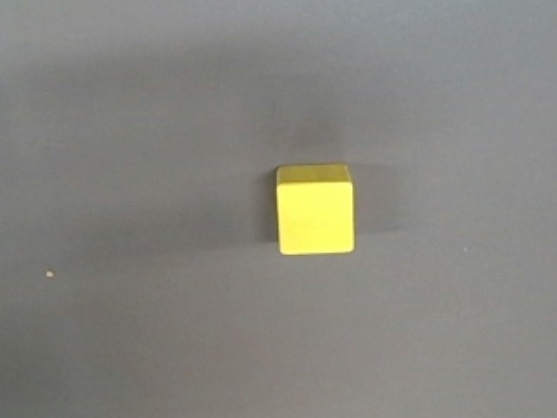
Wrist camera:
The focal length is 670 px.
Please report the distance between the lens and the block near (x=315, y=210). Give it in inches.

Approx. 17.4 inches.

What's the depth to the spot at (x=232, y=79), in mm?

Approx. 464 millimetres.

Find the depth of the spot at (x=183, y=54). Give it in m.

Approx. 0.459 metres.

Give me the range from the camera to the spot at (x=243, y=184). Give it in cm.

Approx. 48.6 centimetres.

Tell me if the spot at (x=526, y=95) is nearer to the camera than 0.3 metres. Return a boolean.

False

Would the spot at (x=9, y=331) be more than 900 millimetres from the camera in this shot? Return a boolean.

False

